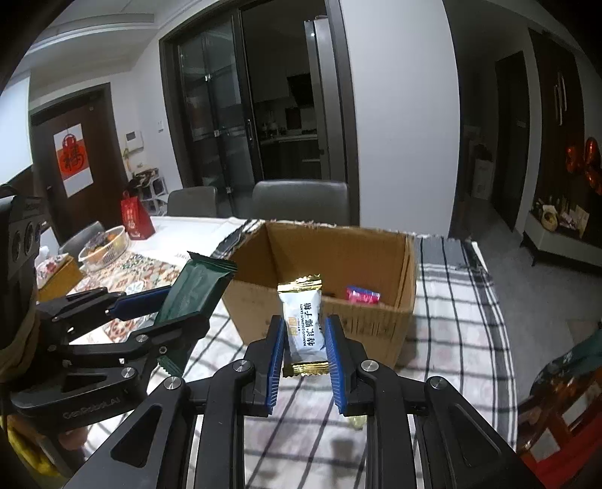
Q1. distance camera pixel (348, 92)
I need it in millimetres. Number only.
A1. 1012

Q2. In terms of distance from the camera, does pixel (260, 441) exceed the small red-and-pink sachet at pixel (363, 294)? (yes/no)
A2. no

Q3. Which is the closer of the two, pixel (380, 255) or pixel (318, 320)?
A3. pixel (318, 320)

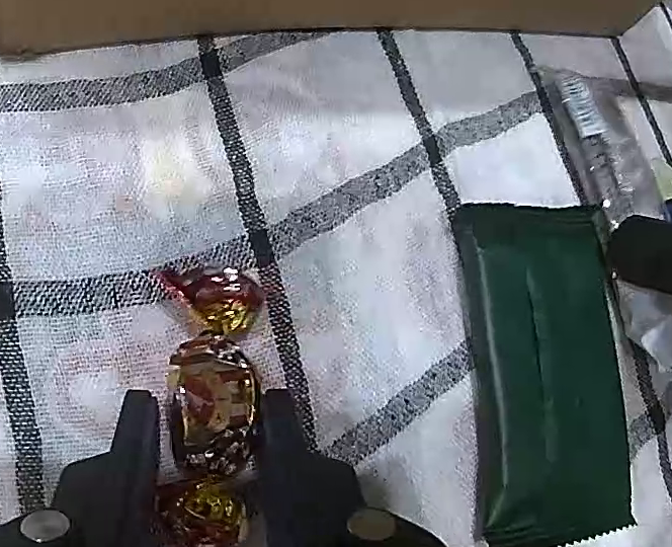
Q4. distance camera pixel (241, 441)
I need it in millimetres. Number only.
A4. 116

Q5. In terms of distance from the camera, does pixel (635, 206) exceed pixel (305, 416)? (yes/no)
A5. yes

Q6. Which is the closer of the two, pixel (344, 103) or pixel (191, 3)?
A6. pixel (191, 3)

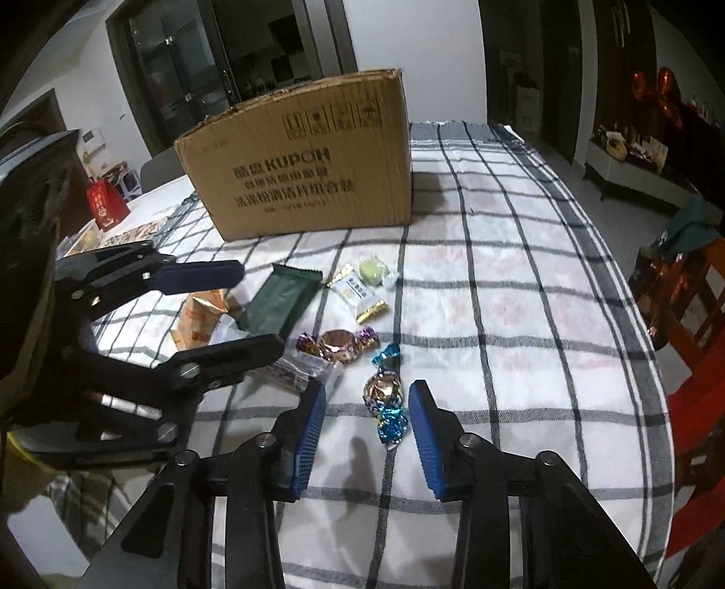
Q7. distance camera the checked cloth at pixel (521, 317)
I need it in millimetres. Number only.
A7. 183

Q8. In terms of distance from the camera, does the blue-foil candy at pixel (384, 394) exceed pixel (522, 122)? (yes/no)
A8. no

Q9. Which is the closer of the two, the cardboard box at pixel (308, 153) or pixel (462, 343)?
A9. pixel (462, 343)

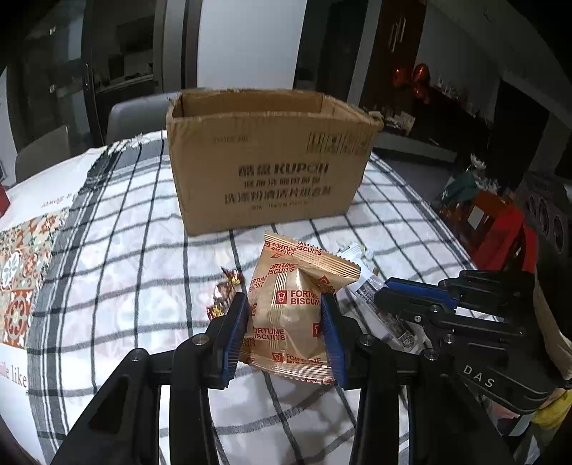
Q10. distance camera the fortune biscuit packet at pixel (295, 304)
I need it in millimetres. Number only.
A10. 103

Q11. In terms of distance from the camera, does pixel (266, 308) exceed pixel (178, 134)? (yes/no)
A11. no

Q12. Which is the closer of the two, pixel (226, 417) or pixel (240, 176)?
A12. pixel (226, 417)

